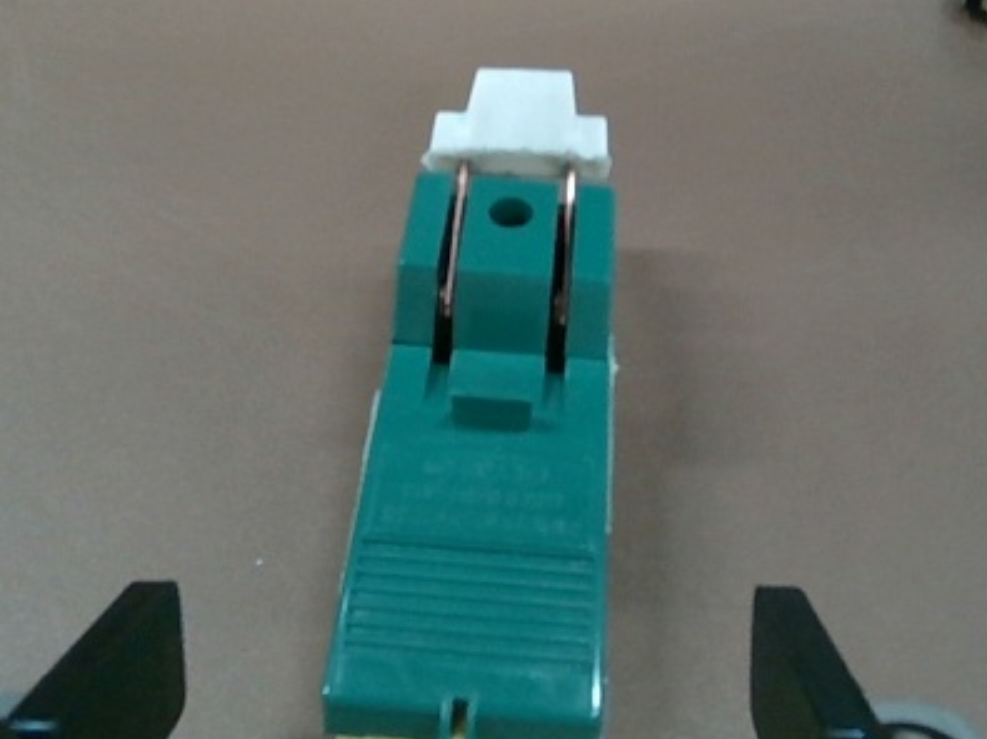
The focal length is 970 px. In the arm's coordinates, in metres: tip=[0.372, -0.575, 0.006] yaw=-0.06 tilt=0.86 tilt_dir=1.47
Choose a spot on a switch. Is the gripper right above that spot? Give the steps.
Switch: at (483, 518)
Spot straight below the gripper: (466, 641)
Offset right in the image: about 0.002 m
Offset up in the image: about 0.015 m
Image right, in the arm's axes = (cos(yaw), sin(yaw)) = (cos(-0.06), sin(-0.06)) = (0.998, -0.060)
Image up, in the arm's axes = (-sin(yaw), cos(yaw)) = (0.060, 0.998)
Move = offset right * image right + offset up * image up = 0.002 * (0.998, -0.060) + 0.015 * (0.060, 0.998) = (0.003, 0.015) m
Target = tip + move = (0.372, -0.575) + (0.003, 0.015) = (0.375, -0.560) m
Distance to move = sqrt(0.003^2 + 0.015^2) = 0.015 m
Lined up (within 0.02 m)? 0.015 < 0.02, so yes
